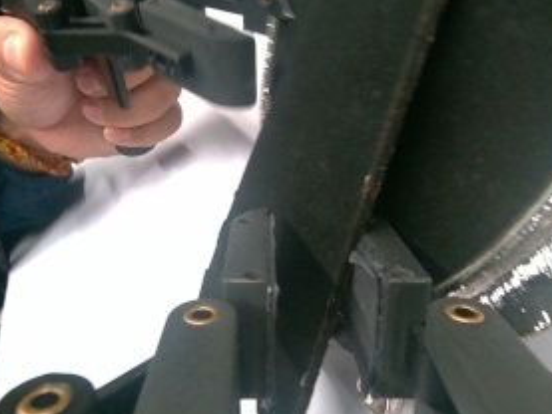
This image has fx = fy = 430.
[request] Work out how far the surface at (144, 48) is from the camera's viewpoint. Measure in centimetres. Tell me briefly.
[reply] That's 13.6cm.
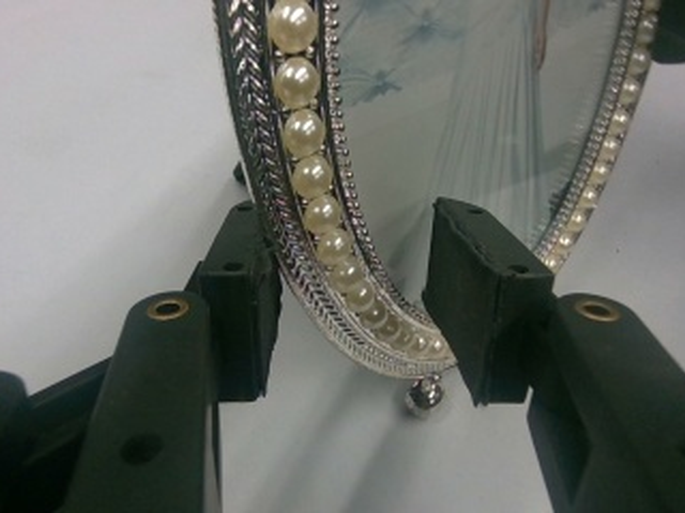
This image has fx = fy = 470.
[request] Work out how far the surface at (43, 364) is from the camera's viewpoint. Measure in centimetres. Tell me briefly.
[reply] That's 14.0cm.
